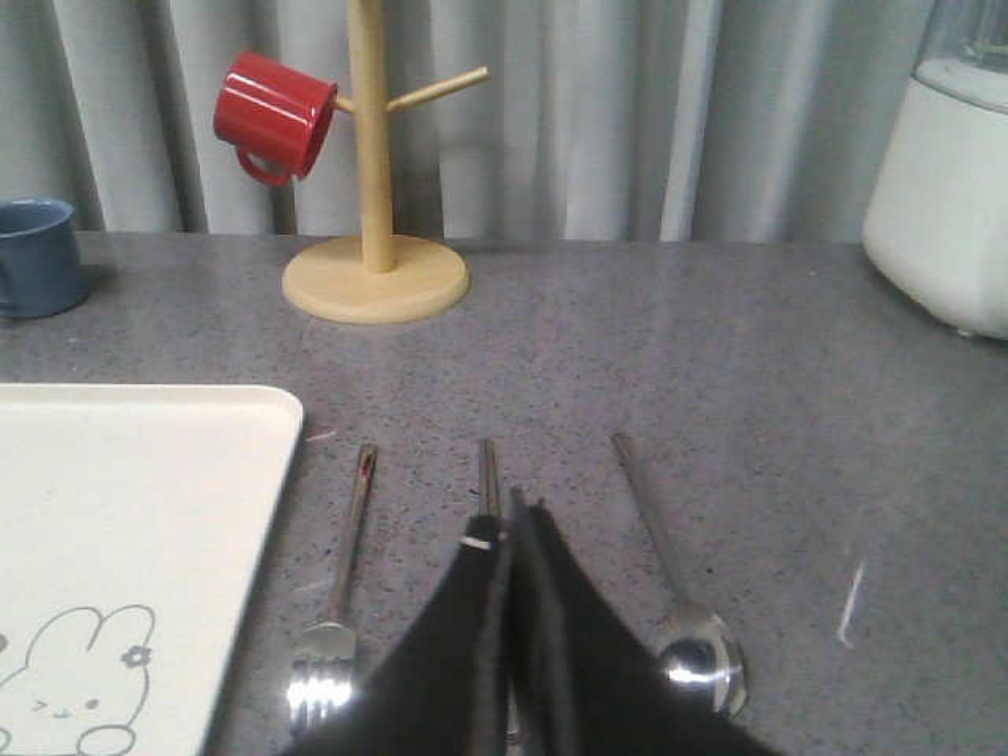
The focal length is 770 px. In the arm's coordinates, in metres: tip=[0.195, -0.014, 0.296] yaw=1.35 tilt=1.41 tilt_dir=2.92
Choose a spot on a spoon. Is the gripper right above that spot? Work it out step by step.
Spoon: at (701, 662)
Spot straight below the gripper: below the image
Gap right in the image ≈ 0.077 m
Gap up in the image ≈ 0.138 m
Image right, in the arm's axes = (cos(yaw), sin(yaw)) = (cos(1.35), sin(1.35)) = (0.219, 0.976)
Image up, in the arm's axes = (-sin(yaw), cos(yaw)) = (-0.976, 0.219)
Move = gap right * image right + gap up * image up = 0.077 * (0.219, 0.976) + 0.138 * (-0.976, 0.219) = (-0.118, 0.105) m
New position = tip + move = (0.195, -0.014) + (-0.118, 0.105) = (0.077, 0.091) m
Distance to move = sqrt((-0.118)^2 + 0.105^2) = 0.158 m
Lined up (within 0.02 m)? 0.158 >= 0.02, so no
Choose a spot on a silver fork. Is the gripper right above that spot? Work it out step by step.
Silver fork: at (320, 689)
Spot straight below the gripper: below the image
Gap right in the image ≈ -0.080 m
Gap up in the image ≈ 0.119 m
Image right, in the arm's axes = (cos(yaw), sin(yaw)) = (cos(1.35), sin(1.35)) = (0.219, 0.976)
Image up, in the arm's axes = (-sin(yaw), cos(yaw)) = (-0.976, 0.219)
Move = gap right * image right + gap up * image up = -0.080 * (0.219, 0.976) + 0.119 * (-0.976, 0.219) = (-0.134, -0.052) m
New position = tip + move = (0.195, -0.014) + (-0.134, -0.052) = (0.061, -0.066) m
Distance to move = sqrt((-0.134)^2 + (-0.052)^2) = 0.144 m
Lined up (within 0.02 m)? 0.144 >= 0.02, so no
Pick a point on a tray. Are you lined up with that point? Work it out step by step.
Tray: at (142, 489)
Spot straight below the gripper: below the image
Gap right in the image ≈ -0.194 m
Gap up in the image ≈ 0.235 m
Image right, in the arm's axes = (cos(yaw), sin(yaw)) = (cos(1.35), sin(1.35)) = (0.219, 0.976)
Image up, in the arm's axes = (-sin(yaw), cos(yaw)) = (-0.976, 0.219)
Move = gap right * image right + gap up * image up = -0.194 * (0.219, 0.976) + 0.235 * (-0.976, 0.219) = (-0.272, -0.138) m
New position = tip + move = (0.195, -0.014) + (-0.272, -0.138) = (-0.077, -0.152) m
Distance to move = sqrt((-0.272)^2 + (-0.138)^2) = 0.305 m
Lined up (within 0.02 m)? 0.305 >= 0.02, so no
